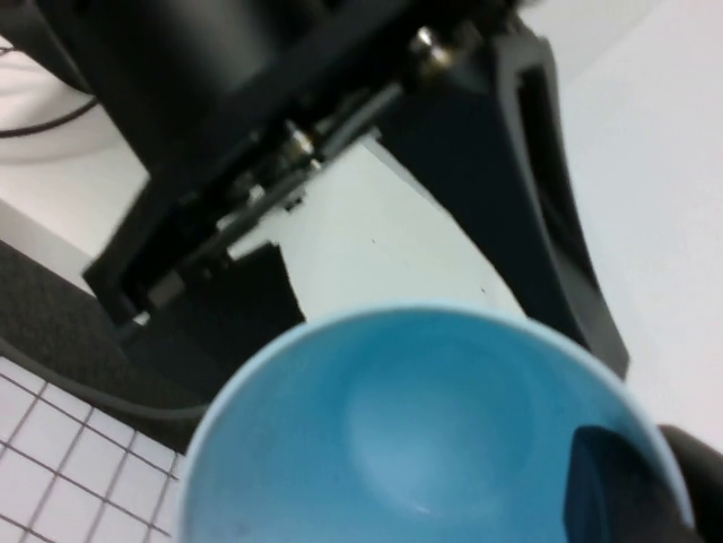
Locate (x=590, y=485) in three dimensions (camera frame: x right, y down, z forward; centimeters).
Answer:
(3.5, 3.1, 10.2)

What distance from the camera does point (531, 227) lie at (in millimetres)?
150

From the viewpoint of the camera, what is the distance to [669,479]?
0.091m

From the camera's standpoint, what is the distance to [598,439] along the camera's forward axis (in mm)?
104

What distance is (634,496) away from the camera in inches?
3.44

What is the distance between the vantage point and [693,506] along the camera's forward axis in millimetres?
92

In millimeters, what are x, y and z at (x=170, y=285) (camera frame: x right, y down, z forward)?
(-41, 1, 154)

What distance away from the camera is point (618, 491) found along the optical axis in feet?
0.293

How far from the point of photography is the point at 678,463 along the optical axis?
96 millimetres

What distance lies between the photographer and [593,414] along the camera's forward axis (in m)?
0.119

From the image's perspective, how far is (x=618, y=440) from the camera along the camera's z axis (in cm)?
10.3

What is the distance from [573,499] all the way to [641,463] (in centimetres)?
2.3

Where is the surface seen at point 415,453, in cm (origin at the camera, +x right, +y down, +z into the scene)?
(1.5, 4.2, 16.6)
